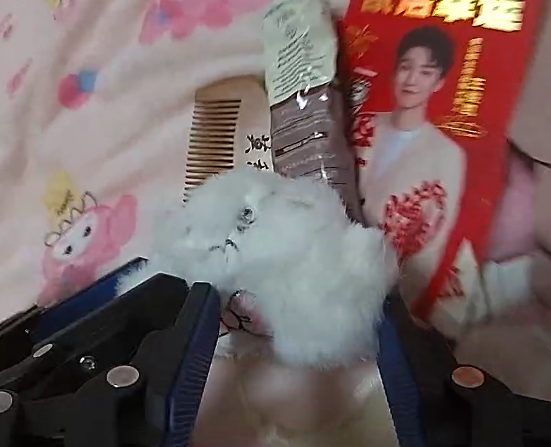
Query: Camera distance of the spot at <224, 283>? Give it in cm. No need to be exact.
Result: 13
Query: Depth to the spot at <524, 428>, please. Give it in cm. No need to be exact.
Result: 7
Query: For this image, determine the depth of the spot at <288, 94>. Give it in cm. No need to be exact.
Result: 16
